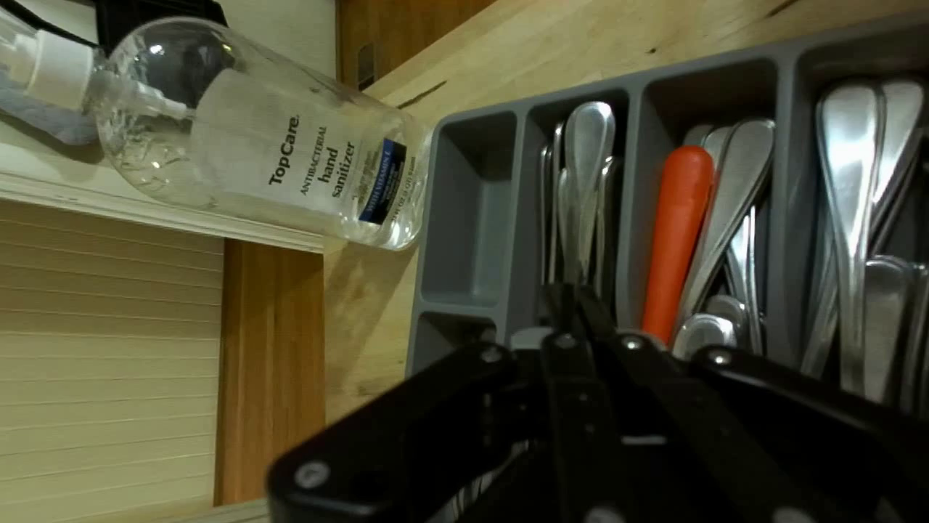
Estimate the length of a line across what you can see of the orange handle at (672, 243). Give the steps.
Real span ≈ 1.8 cm
Endpoints: (653, 239), (694, 248)
Span in pixels = sqrt((694 - 653)^2 + (248 - 239)^2) = 42 px
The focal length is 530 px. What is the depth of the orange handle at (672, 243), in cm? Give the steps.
Depth = focal length * real span / span in pixels = 530 * 1.8 / 42 = 22.7 cm
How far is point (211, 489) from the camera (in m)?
2.28
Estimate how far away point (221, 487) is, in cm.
227.8
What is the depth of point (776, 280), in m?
0.20
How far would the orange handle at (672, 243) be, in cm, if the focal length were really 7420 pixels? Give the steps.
Depth = focal length * real span / span in pixels = 7420 * 1.8 / 42 = 318.0 cm
